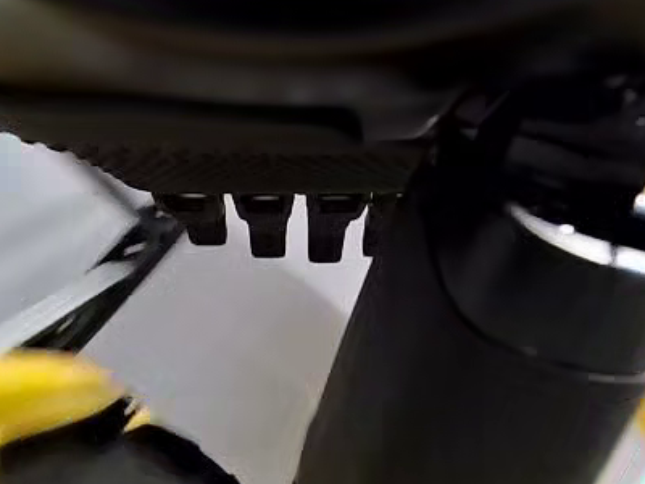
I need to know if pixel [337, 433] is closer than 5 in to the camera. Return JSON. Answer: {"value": true}
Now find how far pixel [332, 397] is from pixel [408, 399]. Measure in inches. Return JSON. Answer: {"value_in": 0.7}
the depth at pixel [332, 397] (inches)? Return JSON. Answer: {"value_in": 3.0}
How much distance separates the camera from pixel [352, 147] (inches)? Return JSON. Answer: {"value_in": 2.4}
